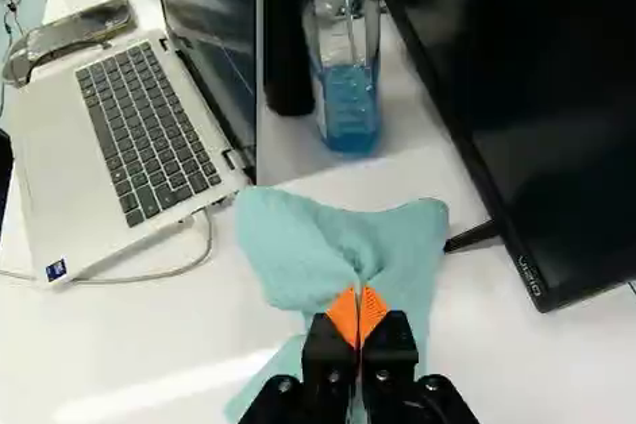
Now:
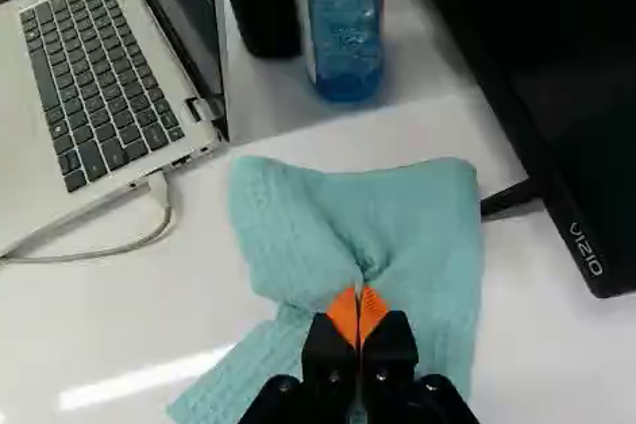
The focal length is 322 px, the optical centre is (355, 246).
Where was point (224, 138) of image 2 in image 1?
[253, 183]
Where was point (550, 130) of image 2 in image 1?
[502, 187]
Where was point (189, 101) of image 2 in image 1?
[225, 153]
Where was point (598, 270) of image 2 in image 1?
[538, 292]
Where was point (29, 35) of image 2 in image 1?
[85, 92]
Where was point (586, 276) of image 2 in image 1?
[531, 296]
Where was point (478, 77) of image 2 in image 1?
[453, 140]
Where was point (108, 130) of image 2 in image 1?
[159, 176]
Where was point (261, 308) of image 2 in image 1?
[283, 320]
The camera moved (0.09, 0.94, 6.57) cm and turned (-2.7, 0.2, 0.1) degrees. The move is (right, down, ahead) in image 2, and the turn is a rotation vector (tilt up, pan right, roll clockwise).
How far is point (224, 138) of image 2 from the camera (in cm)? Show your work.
Same point in image 1: (253, 183)
Lens distortion: small
With the camera's turn undone = (253, 183) rotated by (2.7, -0.2, -0.1) degrees = (251, 167)
Shift in y = 167 - 138 = 29 px
Pixels from centre = 167 - 246 = -79 px
Depth = (focal length * move down - pixels from centre * move ahead) / shift = (322 * 0.94 - (-79) * 6.57) / 29 = (302.68 - (-519.03)) / 29 = 821.71 / 29 = 28.3 cm
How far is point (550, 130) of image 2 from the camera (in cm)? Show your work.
Same point in image 1: (502, 187)
Lens distortion: small
With the camera's turn undone = (502, 187) rotated by (2.7, -0.2, -0.1) degrees = (502, 171)
Shift in x = 502 - 550 = -48 px
Pixels from centre = 502 - 355 = 147 px
Depth = (focal length * move right - pixels from centre * move ahead) / shift = (322 * 0.09 - 147 * 6.57) / (-48) = (28.98 - 965.79) / (-48) = -936.81 / (-48) = 19.5 cm
